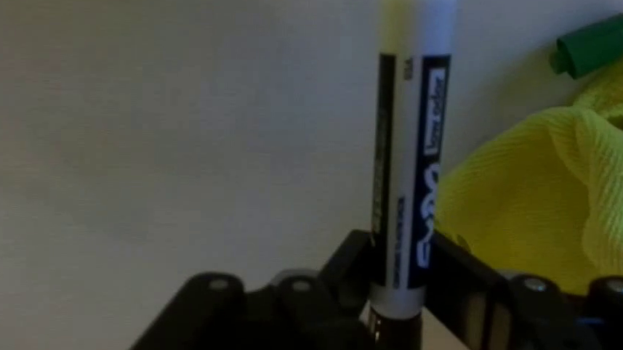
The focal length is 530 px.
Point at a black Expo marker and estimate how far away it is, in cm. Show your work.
Position in the image: (414, 131)
Edge pixels: (374, 168), (438, 174)
Apparent span = sqrt((438 - 374)^2 + (174 - 168)^2) = 64 px
Real span: about 1.6 cm
Distance from the camera = focal length * real span / apparent span = 530 * 1.6 / 64 = 13.2 cm
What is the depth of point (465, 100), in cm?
22.6
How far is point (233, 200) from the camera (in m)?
0.262
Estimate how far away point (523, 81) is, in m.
0.221
